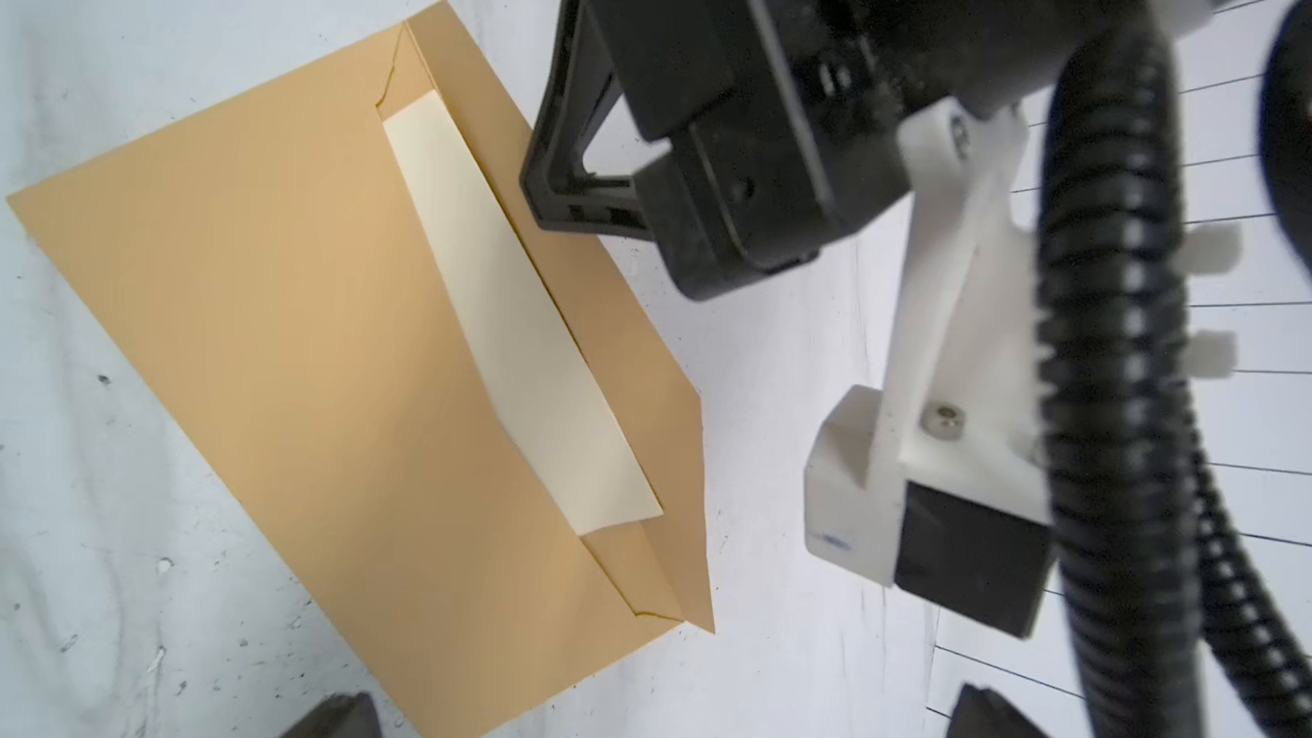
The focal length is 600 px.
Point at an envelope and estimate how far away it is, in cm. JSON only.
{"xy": [235, 239], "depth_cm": 18.2}
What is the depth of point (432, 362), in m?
0.213
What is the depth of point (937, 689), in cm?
61.2
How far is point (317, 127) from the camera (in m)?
0.190
